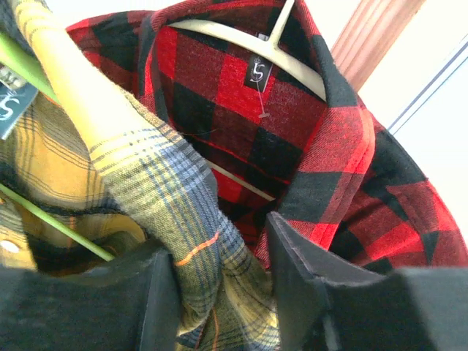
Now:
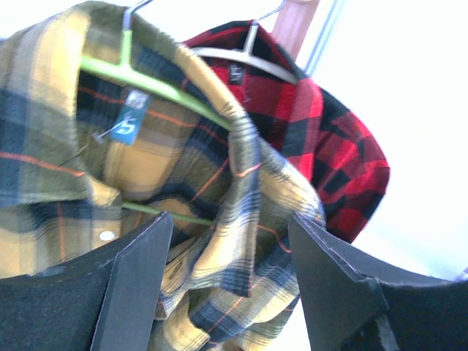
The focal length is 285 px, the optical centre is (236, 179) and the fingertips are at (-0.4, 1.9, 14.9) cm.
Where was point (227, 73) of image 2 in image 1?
[245, 69]
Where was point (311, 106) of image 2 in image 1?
[350, 154]
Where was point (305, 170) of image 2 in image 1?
[319, 243]
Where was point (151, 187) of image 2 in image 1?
[75, 198]
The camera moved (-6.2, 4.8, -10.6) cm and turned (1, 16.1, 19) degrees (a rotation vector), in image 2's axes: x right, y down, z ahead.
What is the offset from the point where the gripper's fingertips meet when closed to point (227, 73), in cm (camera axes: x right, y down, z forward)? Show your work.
Same point in image 1: (245, 69)
Lens distortion: small
Corrected for the turn = (245, 69) rotated by (-1, -16.1, -19) degrees = (127, 86)
Parallax in x = 127 - 227 = -100 px
Pixels from centre = 127 - 236 = -109 px
Depth = (focal length * move right - pixels from centre * move ahead) / parallax = (285 * (-6.2) - (-109) * (-10.6)) / (-100) = (-1767 - 1155.4) / (-100) = -2922.4 / (-100) = 29.2 cm
Right of the camera = (x - centre x) * depth / focal length = (227 - 236) * 29.2 / 285 = -0.9 cm
Down from the camera = (y - centre y) * depth / focal length = (73 - 179) * 29.2 / 285 = -10.9 cm
Offset = (right, down, depth) - fingertips = (-0.9, -10.9, 29.2) - (-0.4, 1.9, 14.9) = (-0.5, -12.8, 14.3) cm
Is that point where the fingertips would close? no
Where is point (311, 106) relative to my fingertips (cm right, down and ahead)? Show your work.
Same point in image 1: (350, 154)
Lens distortion: small
Corrected for the turn = (350, 154) rotated by (-1, -16.1, -19) degrees = (253, 140)
Parallax in x = 253 - 311 = -58 px
Pixels from centre = 253 - 236 = 17 px
Depth = (focal length * move right - pixels from centre * move ahead) / parallax = (285 * (-6.2) - 17 * (-10.6)) / (-58) = (-1767 - (-180.2)) / (-58) = -1586.8 / (-58) = 27.4 cm
Right of the camera = (x - centre x) * depth / focal length = (311 - 236) * 27.4 / 285 = 7.2 cm
Down from the camera = (y - centre y) * depth / focal length = (106 - 179) * 27.4 / 285 = -7.0 cm
Offset = (right, down, depth) - fingertips = (7.2, -7.0, 27.4) - (-0.4, 1.9, 14.9) = (7.6, -8.9, 12.5) cm
Is that point where the fingertips would close? no
